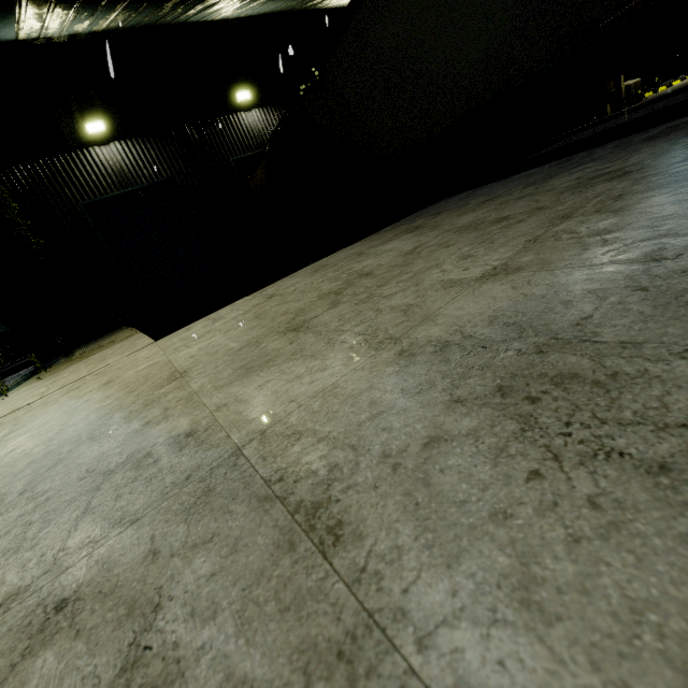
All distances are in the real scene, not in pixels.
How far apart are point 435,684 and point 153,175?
13.9 meters

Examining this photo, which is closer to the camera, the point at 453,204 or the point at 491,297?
the point at 491,297

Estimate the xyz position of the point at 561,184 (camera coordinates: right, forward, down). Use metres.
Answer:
(1.84, 2.91, -1.35)

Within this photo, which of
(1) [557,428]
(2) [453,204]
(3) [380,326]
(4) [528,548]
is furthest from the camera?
(2) [453,204]

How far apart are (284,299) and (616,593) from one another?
9.97 feet

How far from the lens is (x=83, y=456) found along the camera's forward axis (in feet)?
4.91

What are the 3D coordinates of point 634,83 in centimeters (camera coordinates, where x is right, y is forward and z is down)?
(1273, 1506, -1141)

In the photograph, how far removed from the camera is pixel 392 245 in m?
3.59

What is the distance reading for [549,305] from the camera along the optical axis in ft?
3.47

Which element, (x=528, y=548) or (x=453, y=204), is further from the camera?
(x=453, y=204)

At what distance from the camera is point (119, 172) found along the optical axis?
10766 millimetres

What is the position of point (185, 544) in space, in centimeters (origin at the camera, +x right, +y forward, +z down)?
(-34, 74, 43)

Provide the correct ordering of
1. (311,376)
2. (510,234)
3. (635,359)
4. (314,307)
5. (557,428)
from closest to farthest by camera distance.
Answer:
(557,428)
(635,359)
(311,376)
(510,234)
(314,307)

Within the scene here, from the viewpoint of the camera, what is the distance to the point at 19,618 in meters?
0.73

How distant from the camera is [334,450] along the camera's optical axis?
0.83m

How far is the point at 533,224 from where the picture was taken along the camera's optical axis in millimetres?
2059

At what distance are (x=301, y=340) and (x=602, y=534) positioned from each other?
1471 mm

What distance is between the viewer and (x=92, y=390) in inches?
112

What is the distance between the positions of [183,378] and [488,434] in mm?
1823

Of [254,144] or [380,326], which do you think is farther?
[254,144]

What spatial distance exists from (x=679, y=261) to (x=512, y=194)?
2984 mm

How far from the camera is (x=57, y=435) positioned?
6.50ft

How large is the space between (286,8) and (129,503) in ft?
50.4
